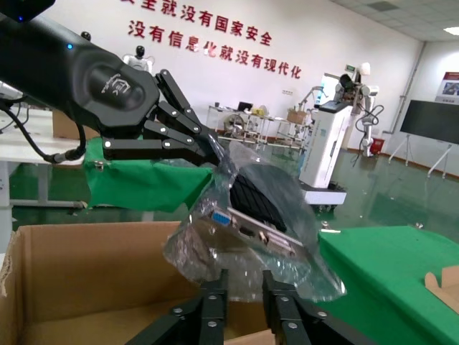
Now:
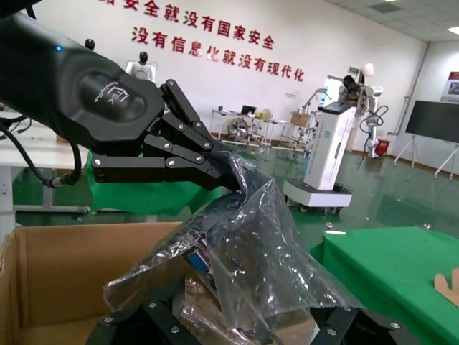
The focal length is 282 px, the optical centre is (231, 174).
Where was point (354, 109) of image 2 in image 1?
[350, 108]
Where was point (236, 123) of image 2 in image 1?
[232, 120]
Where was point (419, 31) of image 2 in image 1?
[415, 30]
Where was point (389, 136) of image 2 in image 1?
[383, 135]
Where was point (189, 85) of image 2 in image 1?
[186, 80]
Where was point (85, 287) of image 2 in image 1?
[88, 285]
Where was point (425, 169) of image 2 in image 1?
[419, 168]
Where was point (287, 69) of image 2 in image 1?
[285, 66]
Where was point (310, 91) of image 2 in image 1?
[307, 89]
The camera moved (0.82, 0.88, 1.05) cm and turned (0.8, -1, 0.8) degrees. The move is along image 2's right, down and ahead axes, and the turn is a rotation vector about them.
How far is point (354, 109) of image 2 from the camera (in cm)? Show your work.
Match in image 1: (350, 108)
Lens distortion: small
Without the rotation = (350, 108) rotated by (-0.8, 1, -0.8) degrees = (355, 110)
Shift in x = 355 - 354 = 1 px, too small to triangulate
Depth by eye ≈ 282.8 cm
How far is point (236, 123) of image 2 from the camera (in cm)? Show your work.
Match in image 1: (232, 120)
Lens distortion: small
Without the rotation = (232, 120) rotated by (-0.8, 1, -0.8) degrees = (236, 124)
Shift in y = 124 - 123 = 1 px, too small to triangulate
Depth by eye ≈ 529.1 cm
